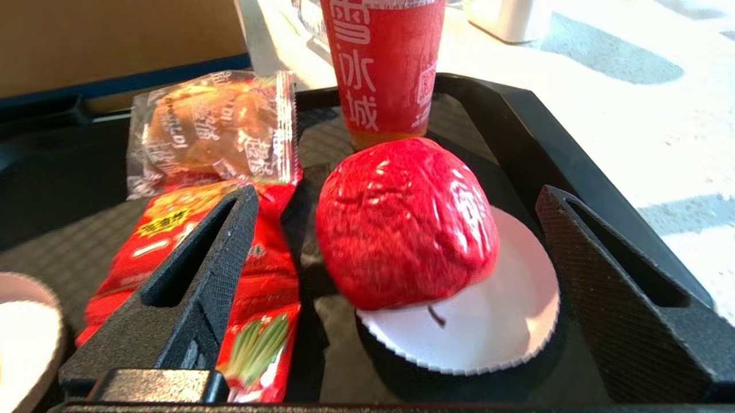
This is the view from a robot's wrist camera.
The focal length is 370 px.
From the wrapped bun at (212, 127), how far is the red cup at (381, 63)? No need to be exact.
Best guess: 104 mm.
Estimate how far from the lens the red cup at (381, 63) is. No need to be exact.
Roughly 209 mm from the viewpoint.
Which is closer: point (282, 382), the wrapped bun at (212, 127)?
It looks like point (282, 382) is nearer.
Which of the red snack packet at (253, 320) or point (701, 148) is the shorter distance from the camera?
Looks like the red snack packet at (253, 320).
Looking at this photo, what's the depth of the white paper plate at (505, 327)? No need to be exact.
177 mm from the camera.
